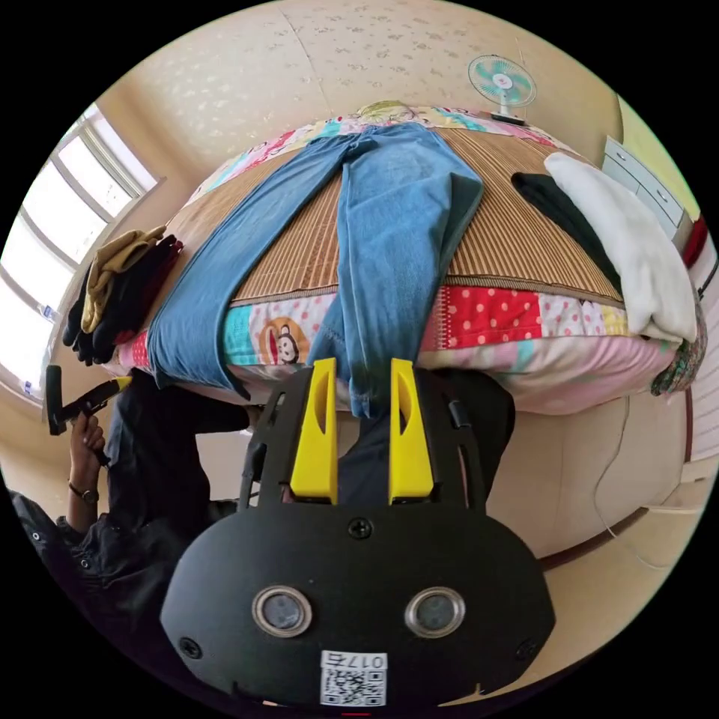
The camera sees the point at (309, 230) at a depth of 11.0 in.
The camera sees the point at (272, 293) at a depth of 9.4 in.
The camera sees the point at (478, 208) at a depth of 8.7 in.
